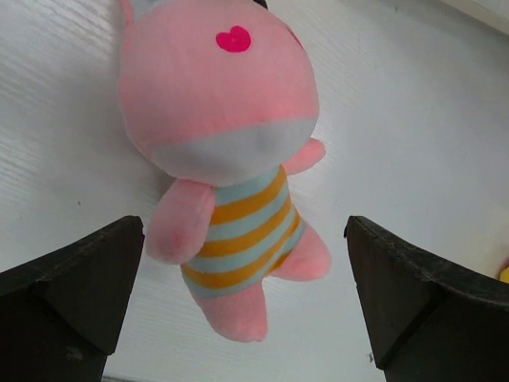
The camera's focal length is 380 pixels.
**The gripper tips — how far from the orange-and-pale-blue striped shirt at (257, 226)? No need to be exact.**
5 cm

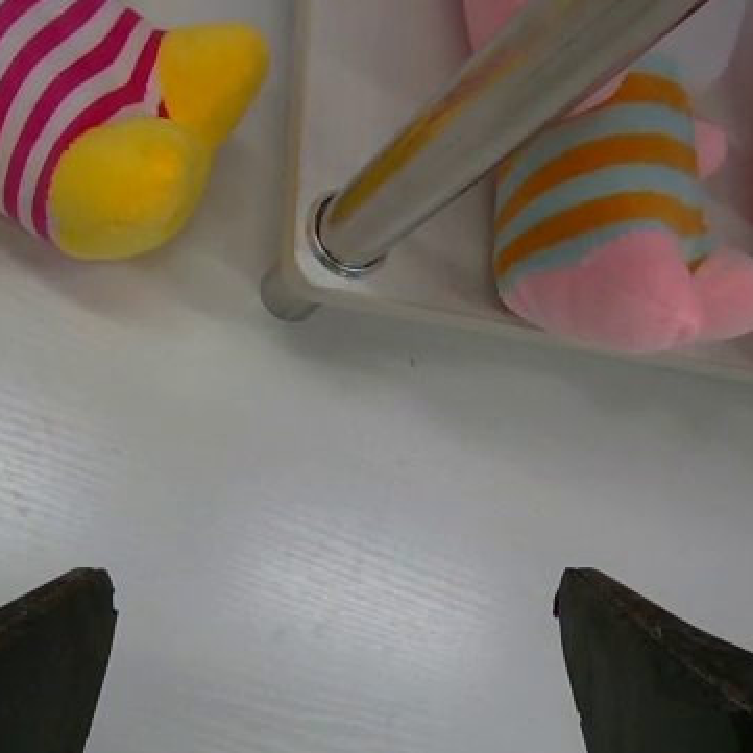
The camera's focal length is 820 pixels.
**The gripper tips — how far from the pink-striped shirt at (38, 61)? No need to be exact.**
19 cm

